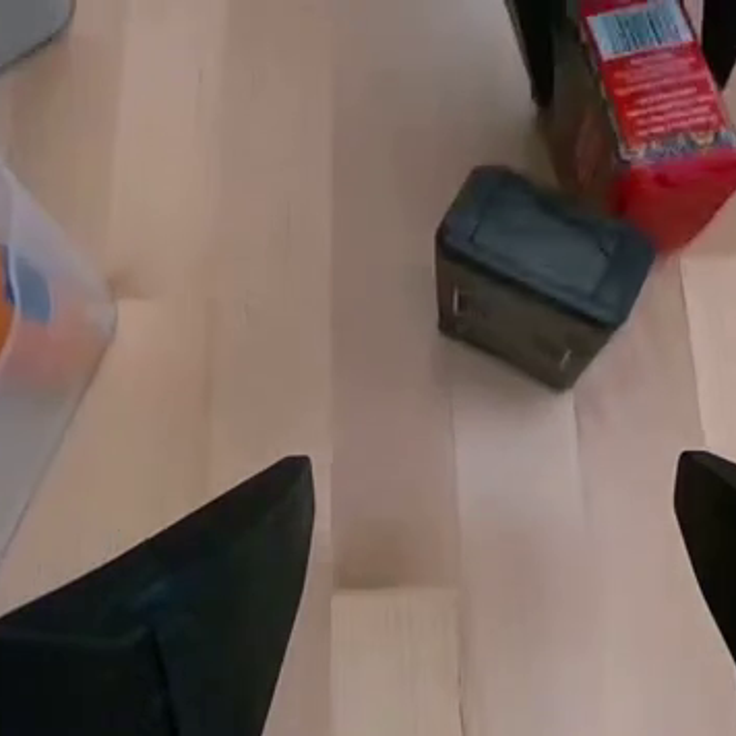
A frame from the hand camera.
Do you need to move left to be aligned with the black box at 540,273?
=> no
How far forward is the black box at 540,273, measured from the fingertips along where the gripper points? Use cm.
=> 8.7 cm
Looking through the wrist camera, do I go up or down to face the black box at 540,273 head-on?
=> up
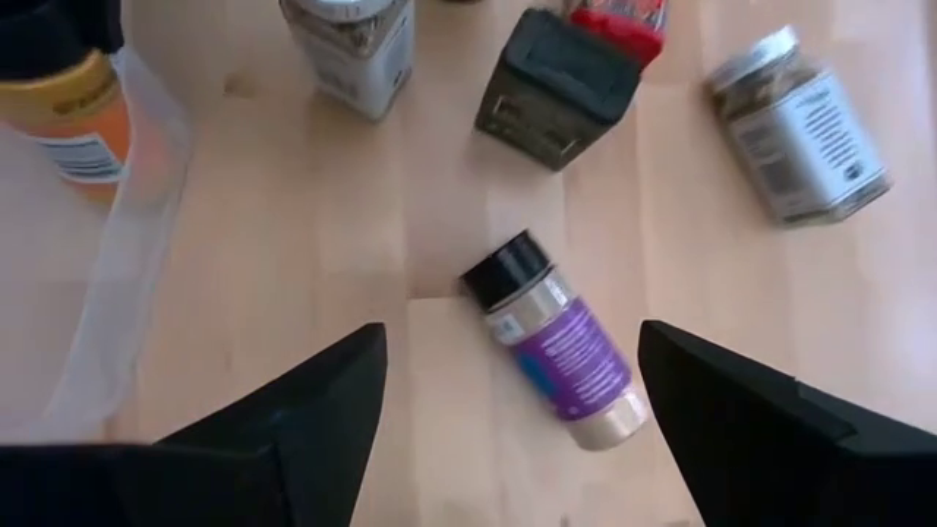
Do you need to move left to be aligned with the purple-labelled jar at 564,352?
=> no
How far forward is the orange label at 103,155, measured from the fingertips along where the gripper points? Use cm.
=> 10.1 cm
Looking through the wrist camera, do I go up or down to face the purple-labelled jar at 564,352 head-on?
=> down
